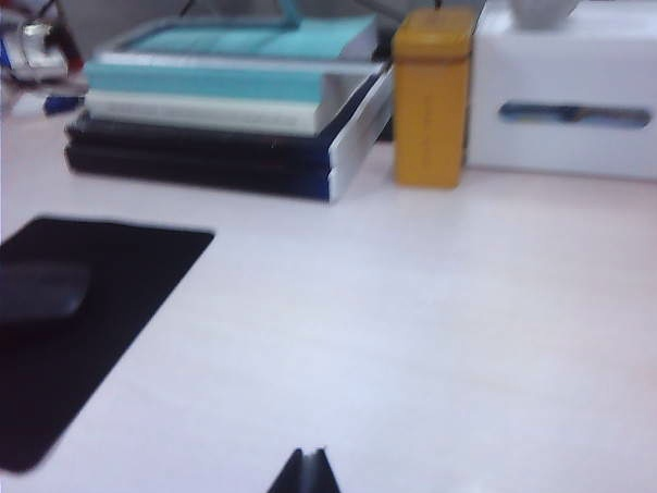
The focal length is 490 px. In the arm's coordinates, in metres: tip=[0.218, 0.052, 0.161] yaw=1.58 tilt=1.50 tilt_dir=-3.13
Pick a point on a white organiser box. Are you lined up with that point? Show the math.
White organiser box: pixel (622, 57)
Spot straight below the gripper: below the image
Offset right in the image ~ 0.206 m
Offset up in the image ~ 0.350 m
Image right, in the arm's axes = (cos(yaw), sin(yaw)) = (cos(1.58), sin(1.58)) = (-0.009, 1.000)
Image up, in the arm's axes = (-sin(yaw), cos(yaw)) = (-1.000, -0.009)
Move = offset right * image right + offset up * image up = 0.206 * (-0.009, 1.000) + 0.350 * (-1.000, -0.009) = (-0.352, 0.203) m
New position = tip + move = (0.218, 0.052) + (-0.352, 0.203) = (-0.134, 0.255) m
Distance to move = sqrt((-0.352)**2 + 0.203**2) = 0.406 m
Lined up (within 0.02 m)? 0.406 >= 0.02, so no
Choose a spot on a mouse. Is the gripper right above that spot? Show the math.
Mouse: pixel (39, 291)
Spot straight below the gripper: below the image
Offset right in the image ~ -0.212 m
Offset up in the image ~ 0.194 m
Image right, in the arm's axes = (cos(yaw), sin(yaw)) = (cos(1.58), sin(1.58)) = (-0.009, 1.000)
Image up, in the arm's axes = (-sin(yaw), cos(yaw)) = (-1.000, -0.009)
Move = offset right * image right + offset up * image up = -0.212 * (-0.009, 1.000) + 0.194 * (-1.000, -0.009) = (-0.192, -0.214) m
New position = tip + move = (0.218, 0.052) + (-0.192, -0.214) = (0.026, -0.162) m
Distance to move = sqrt((-0.192)**2 + (-0.214)**2) = 0.288 m
Lined up (within 0.02 m)? 0.288 >= 0.02, so no
